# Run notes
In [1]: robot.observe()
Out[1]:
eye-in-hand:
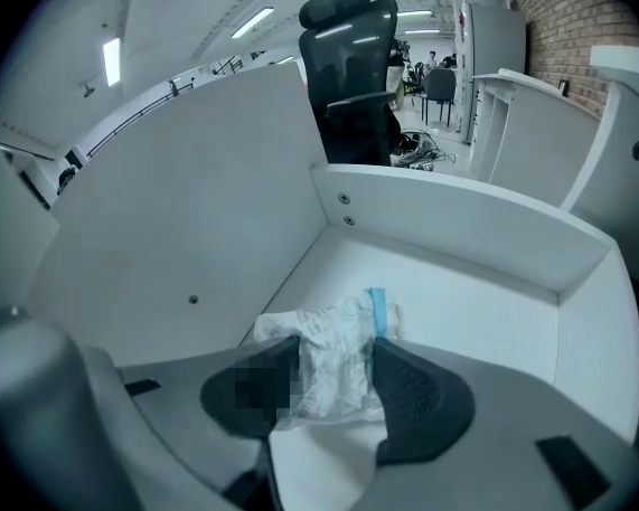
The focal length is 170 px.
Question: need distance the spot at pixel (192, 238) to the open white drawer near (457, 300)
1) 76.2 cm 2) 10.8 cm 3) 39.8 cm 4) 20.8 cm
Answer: 4

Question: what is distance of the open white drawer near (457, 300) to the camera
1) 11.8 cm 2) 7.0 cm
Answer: 1

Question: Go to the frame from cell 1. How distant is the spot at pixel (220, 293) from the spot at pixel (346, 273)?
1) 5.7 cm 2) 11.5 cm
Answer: 2

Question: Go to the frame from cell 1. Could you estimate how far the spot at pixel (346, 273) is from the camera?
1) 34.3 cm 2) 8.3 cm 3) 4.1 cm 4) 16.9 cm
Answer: 4

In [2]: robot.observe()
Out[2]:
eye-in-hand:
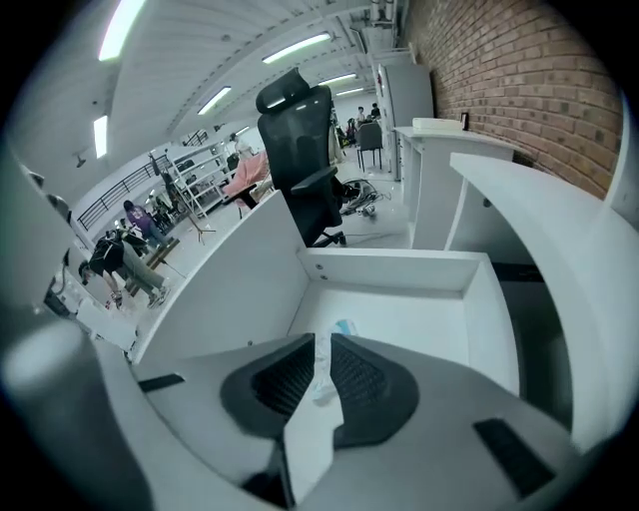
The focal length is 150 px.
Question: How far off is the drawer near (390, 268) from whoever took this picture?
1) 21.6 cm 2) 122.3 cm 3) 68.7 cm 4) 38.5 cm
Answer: 1

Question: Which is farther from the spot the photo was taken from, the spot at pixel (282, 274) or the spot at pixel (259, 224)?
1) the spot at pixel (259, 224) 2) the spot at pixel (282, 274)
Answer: 2

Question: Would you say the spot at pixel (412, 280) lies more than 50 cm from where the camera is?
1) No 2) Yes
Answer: 1

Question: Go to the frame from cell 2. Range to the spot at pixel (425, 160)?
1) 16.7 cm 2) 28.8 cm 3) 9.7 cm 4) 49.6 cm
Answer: 4

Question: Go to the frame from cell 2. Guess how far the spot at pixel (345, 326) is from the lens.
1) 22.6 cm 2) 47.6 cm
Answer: 1

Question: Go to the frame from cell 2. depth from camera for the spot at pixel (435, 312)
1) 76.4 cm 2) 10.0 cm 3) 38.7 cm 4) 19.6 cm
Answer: 4

